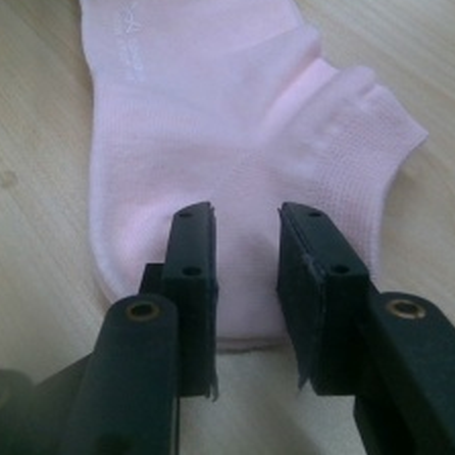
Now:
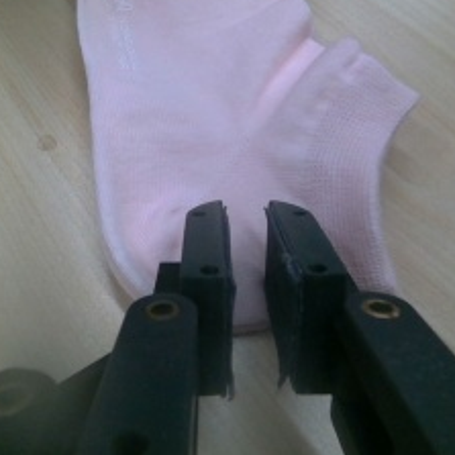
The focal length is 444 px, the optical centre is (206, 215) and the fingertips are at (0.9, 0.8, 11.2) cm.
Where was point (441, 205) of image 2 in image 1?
[416, 236]
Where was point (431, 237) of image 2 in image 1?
[406, 271]
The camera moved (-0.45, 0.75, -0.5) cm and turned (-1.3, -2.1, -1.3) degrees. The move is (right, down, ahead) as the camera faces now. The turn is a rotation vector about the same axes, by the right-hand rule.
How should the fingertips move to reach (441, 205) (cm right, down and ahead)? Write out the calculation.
Match in image 1: (416, 236)
Lens distortion: small
Without the rotation = (416, 236) rotated by (1.3, 2.1, 1.3) degrees = (436, 231)
Disparity in y = 231 - 205 = 26 px
Pixels from centre = 231 - 215 = 16 px
Depth = (focal length × move down - pixels from centre × move ahead) / disparity = (444 × 0.75 - 16 × (-0.5)) / 26 = (333 - (-8)) / 26 = 341 / 26 = 13.1 cm
Right of the camera = (x - centre x) × depth / focal length = (441 - 206) × 13.1 / 444 = 6.9 cm
Down from the camera = (y - centre y) × depth / focal length = (205 - 215) × 13.1 / 444 = -0.3 cm
From the fingertips = (right, down, depth) - fingertips = (6.9, -0.3, 13.1) - (0.9, 0.8, 11.2) = (6.0, -1.1, 1.9) cm
Would the fingertips close on that exact spot? no
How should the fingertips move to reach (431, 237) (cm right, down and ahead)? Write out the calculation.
Match in image 1: (406, 271)
Lens distortion: small
Without the rotation = (406, 271) rotated by (1.3, 2.1, 1.3) degrees = (424, 266)
Disparity in y = 266 - 237 = 29 px
Pixels from centre = 266 - 215 = 51 px
Depth = (focal length × move down - pixels from centre × move ahead) / disparity = (444 × 0.75 - 51 × (-0.5)) / 29 = (333 - (-25.5)) / 29 = 358.5 / 29 = 12.4 cm
Right of the camera = (x - centre x) × depth / focal length = (431 - 206) × 12.4 / 444 = 6.3 cm
Down from the camera = (y - centre y) × depth / focal length = (237 - 215) × 12.4 / 444 = 0.6 cm
From the fingertips = (right, down, depth) - fingertips = (6.3, 0.6, 12.4) - (0.9, 0.8, 11.2) = (5.4, -0.2, 1.2) cm
Would the fingertips close on that exact spot? no
